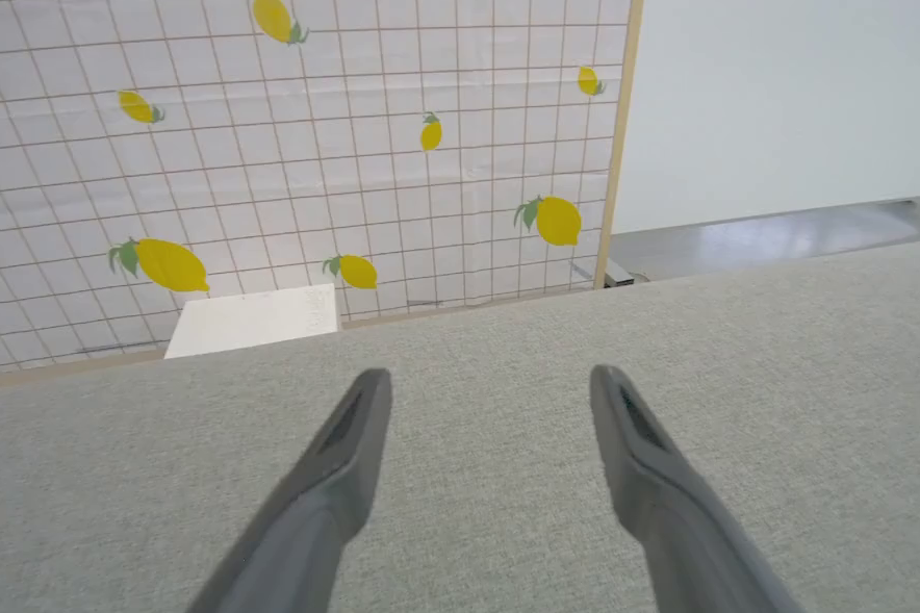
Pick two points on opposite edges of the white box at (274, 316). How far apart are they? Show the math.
Actual size ≈ 22.8 cm
Opposite edges: (173, 330), (337, 308)
Size in pixels = √((337 − 173)² + (330 − 308)²) = 165 px
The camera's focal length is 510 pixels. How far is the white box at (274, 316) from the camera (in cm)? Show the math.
Distance = focal length × actual size / size in pixels = 510 × 22.8 / 165 = 70.5 cm
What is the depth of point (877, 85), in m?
1.042
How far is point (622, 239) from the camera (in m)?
1.104
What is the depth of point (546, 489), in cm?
19.6
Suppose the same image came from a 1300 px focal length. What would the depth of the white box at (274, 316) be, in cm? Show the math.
Distance = focal length × actual size / size in pixels = 1300 × 22.8 / 165 = 179.6 cm
